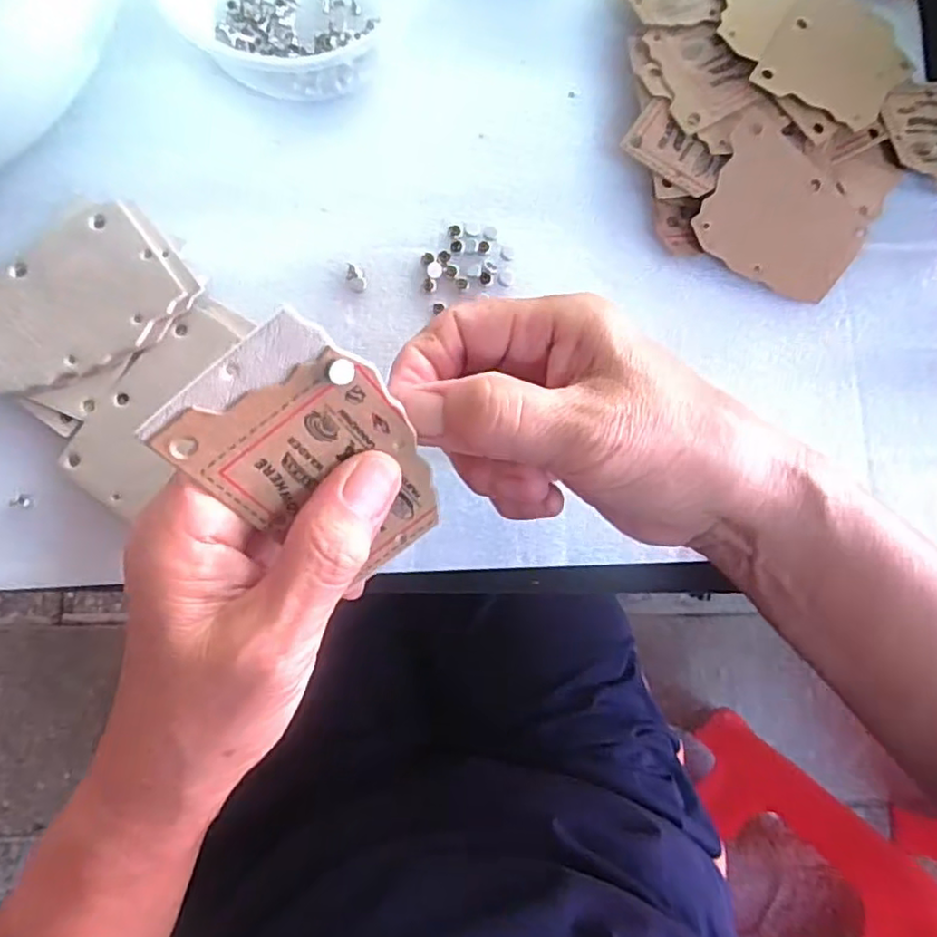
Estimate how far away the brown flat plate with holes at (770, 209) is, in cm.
28.9
